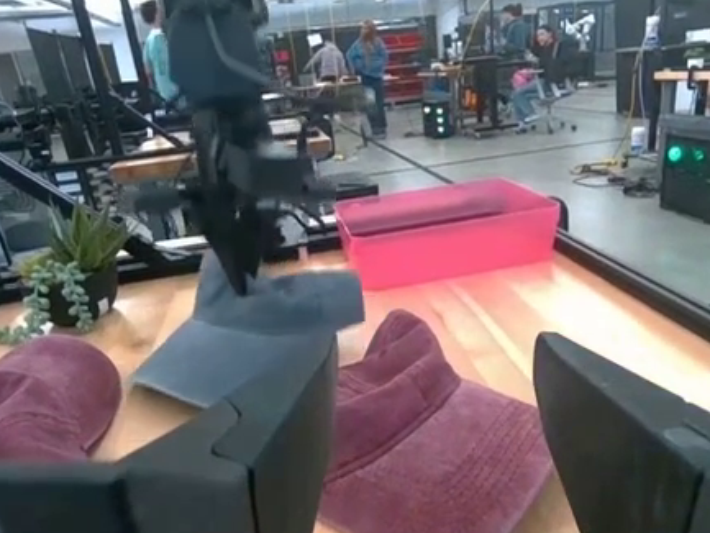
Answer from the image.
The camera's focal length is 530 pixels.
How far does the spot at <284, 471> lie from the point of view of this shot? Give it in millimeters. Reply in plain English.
From where the picture was taken, the spot at <284, 471> is about 73 millimeters away.

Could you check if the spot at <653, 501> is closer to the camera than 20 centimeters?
Yes.

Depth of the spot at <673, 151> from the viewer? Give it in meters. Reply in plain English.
The camera is separated from the spot at <673, 151> by 2.931 meters.

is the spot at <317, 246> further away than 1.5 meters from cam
No.

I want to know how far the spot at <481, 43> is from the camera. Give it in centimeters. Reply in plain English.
The spot at <481, 43> lies at roughly 441.8 centimeters from the camera.

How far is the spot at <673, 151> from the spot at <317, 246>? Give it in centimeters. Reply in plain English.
The distance from the spot at <673, 151> to the spot at <317, 246> is 294.0 centimeters.

